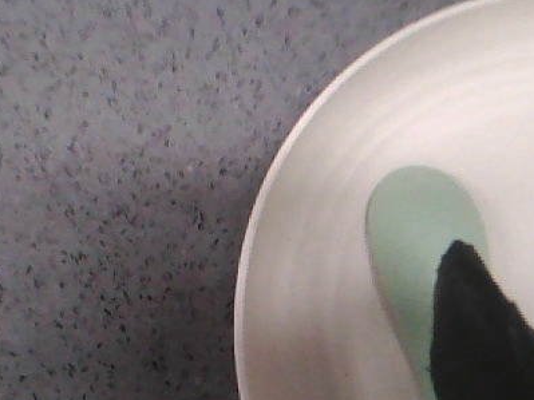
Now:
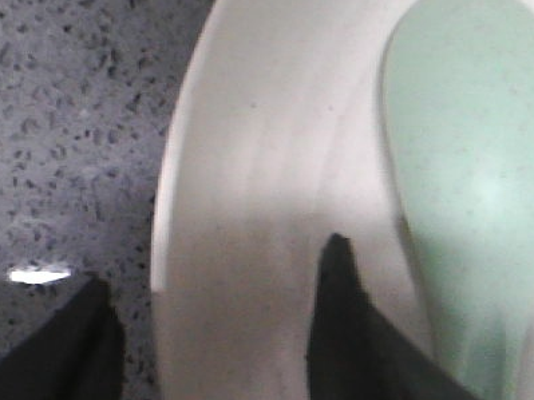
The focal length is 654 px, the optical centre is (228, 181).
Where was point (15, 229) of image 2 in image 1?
[140, 327]
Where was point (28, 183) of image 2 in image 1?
[149, 297]
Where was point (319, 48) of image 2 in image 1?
[326, 204]
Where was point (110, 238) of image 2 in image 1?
[201, 331]
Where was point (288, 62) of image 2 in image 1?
[308, 212]
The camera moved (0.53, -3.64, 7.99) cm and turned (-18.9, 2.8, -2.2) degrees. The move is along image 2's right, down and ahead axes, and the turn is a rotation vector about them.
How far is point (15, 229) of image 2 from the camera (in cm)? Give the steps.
In image 1: (140, 327)
Lens distortion: small
Without the rotation = (140, 327) rotated by (18.9, -2.8, 2.2) degrees = (107, 105)
Parallax in y = 105 - 229 = -124 px
Pixels from centre = 105 - 181 = -76 px
Depth = (focal length * move down - pixels from centre * move ahead) / parallax = (654 * (-3.64) - (-76) * 7.99) / (-124) = (-2380.56 - (-607.24)) / (-124) = -1773.32 / (-124) = 14.3 cm
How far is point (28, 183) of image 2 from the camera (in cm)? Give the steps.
In image 1: (149, 297)
Lens distortion: small
Without the rotation = (149, 297) rotated by (18.9, -2.8, 2.2) degrees = (116, 76)
Parallax in y = 76 - 183 = -107 px
Pixels from centre = 76 - 181 = -105 px
Depth = (focal length * move down - pixels from centre * move ahead) / parallax = (654 * (-3.64) - (-105) * 7.99) / (-107) = (-2380.56 - (-838.95)) / (-107) = -1541.61 / (-107) = 14.4 cm
